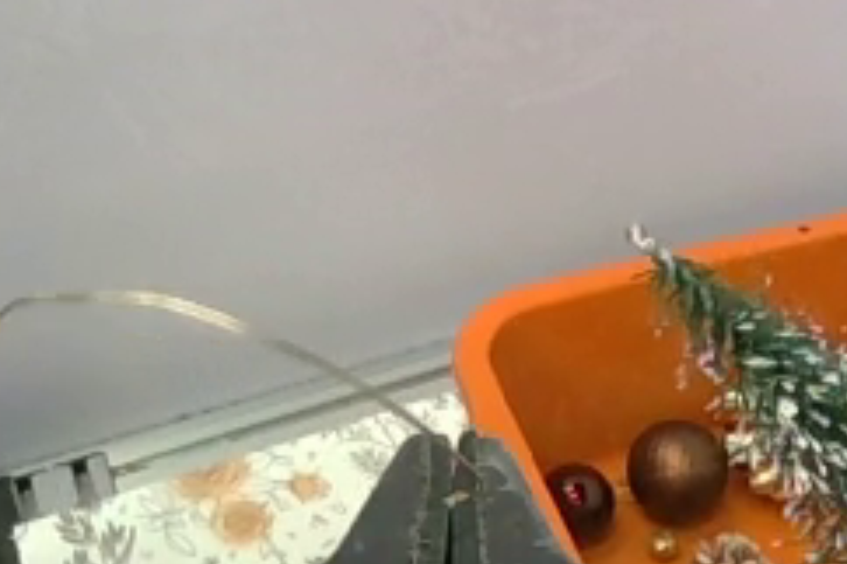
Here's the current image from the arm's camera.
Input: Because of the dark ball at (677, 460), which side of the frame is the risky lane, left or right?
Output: Right
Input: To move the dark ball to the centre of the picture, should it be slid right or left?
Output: Left
